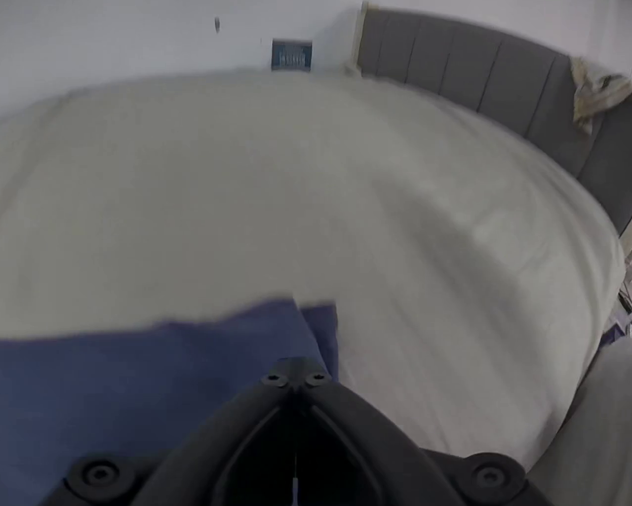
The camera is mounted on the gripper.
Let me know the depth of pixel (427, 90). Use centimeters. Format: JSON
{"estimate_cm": 74.9}

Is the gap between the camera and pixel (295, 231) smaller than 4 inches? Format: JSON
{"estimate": false}

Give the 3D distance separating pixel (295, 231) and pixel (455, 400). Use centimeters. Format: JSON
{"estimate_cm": 20.4}

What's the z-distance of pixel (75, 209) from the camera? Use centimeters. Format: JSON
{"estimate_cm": 22.9}

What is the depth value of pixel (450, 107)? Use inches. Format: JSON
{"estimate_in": 26.2}

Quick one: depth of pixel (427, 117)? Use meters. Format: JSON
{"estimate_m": 0.594}

